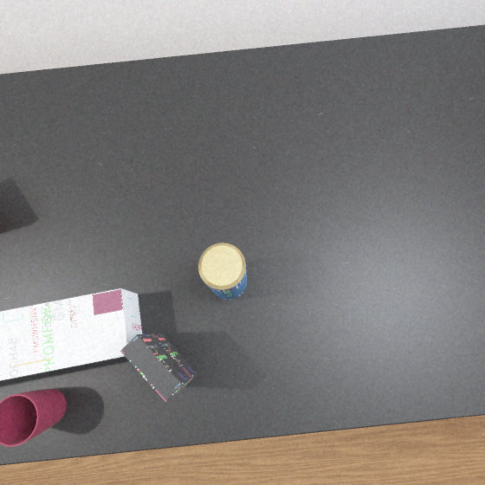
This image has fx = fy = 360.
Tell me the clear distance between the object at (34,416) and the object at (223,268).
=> 24.4 centimeters.
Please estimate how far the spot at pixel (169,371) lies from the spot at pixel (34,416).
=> 24.5 centimeters.
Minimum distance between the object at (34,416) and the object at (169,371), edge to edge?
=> 12.6 centimeters.
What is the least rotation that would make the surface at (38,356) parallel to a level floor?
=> 0 deg.
